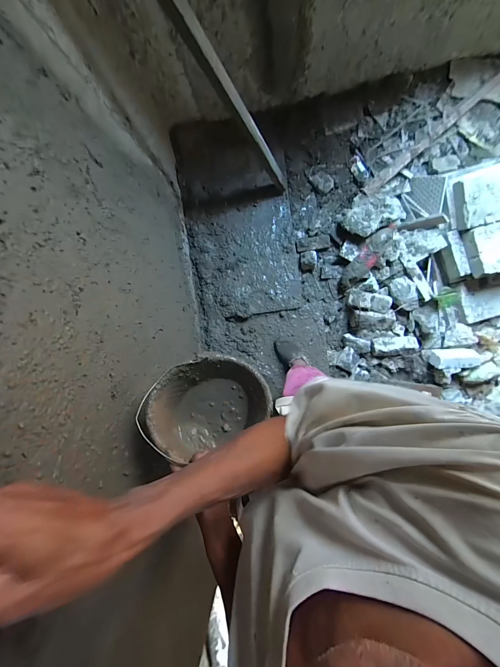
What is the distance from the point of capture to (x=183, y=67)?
42.75 inches

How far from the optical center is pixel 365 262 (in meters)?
1.327

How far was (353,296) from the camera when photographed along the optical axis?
54.24 inches

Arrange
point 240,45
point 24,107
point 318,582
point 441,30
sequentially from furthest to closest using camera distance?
1. point 441,30
2. point 240,45
3. point 24,107
4. point 318,582

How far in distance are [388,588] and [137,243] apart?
859 mm

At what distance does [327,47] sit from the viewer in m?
1.105

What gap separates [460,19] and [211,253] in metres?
1.339

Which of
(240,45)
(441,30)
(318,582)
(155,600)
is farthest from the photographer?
(441,30)

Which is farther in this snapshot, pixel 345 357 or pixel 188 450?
pixel 345 357

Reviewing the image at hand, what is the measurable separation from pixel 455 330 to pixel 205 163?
1480 millimetres

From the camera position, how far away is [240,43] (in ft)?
3.321

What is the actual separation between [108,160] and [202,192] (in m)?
0.778

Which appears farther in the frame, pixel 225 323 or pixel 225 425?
pixel 225 323

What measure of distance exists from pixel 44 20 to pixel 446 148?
62.83 inches

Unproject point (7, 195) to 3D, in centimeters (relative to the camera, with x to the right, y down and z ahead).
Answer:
(-35.5, -20.1, 41.4)

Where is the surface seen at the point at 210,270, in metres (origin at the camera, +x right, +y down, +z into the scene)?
(-0.203, -0.320, 1.442)

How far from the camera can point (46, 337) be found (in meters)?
0.446

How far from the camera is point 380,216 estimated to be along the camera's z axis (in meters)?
1.299

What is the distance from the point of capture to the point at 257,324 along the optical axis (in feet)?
4.767

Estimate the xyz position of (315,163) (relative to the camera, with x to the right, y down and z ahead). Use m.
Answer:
(0.326, -0.850, 1.413)

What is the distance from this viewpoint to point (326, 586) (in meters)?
0.176

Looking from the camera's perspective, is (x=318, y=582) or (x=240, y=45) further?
(x=240, y=45)

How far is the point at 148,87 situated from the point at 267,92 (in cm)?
50.8
